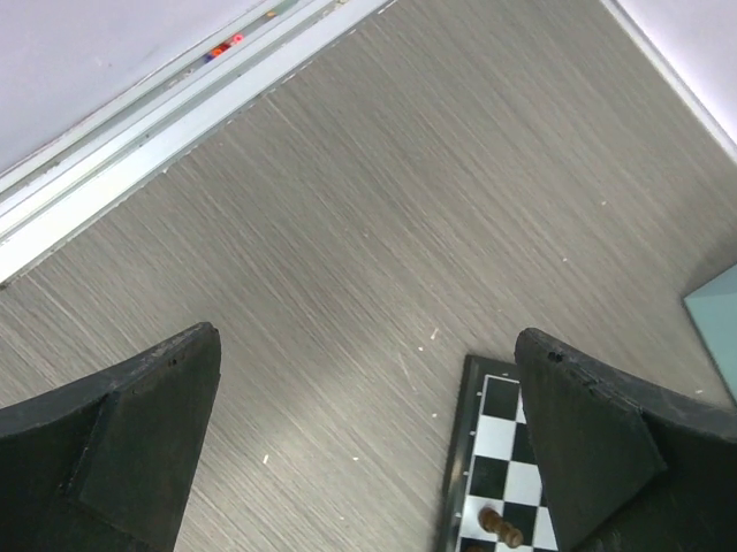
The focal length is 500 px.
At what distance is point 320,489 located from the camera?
0.38 metres

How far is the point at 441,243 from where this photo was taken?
43.0cm

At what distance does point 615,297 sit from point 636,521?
42.2 cm

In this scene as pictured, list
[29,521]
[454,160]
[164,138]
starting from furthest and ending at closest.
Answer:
[454,160] → [164,138] → [29,521]

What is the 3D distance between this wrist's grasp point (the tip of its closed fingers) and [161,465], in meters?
0.07

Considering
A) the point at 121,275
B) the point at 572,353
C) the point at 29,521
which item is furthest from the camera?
the point at 121,275

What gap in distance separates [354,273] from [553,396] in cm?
30.0

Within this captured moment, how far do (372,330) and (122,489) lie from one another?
31.9 centimetres

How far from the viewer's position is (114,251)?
375 millimetres

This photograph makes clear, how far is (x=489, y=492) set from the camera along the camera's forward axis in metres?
0.39

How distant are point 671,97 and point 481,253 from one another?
27.7 cm

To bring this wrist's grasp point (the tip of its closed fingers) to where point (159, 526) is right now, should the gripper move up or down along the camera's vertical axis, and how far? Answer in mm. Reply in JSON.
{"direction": "down", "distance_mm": 36}

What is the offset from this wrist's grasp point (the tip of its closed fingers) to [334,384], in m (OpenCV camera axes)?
(-0.026, 0.068, 0.246)

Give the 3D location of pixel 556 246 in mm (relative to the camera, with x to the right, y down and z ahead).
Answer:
(173, -27, 453)

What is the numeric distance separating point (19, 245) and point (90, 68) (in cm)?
14.7

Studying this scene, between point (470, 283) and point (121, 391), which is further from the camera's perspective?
point (470, 283)

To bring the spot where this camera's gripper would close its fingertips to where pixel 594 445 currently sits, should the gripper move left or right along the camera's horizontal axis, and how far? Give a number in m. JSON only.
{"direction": "right", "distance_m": 0.045}

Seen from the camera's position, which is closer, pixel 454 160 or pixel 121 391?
pixel 121 391

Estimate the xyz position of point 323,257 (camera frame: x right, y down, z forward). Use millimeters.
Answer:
(-37, -15, 407)

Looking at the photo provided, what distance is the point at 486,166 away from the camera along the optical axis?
0.45 metres

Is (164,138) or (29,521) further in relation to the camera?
(164,138)

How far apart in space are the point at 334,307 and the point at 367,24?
25.5 cm

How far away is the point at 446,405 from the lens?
0.41 metres

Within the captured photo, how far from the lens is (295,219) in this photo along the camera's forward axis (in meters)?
0.41

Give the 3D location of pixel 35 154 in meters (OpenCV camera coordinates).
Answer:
(-0.276, -0.101, 0.413)

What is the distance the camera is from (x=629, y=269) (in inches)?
18.35

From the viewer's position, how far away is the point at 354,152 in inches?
16.73
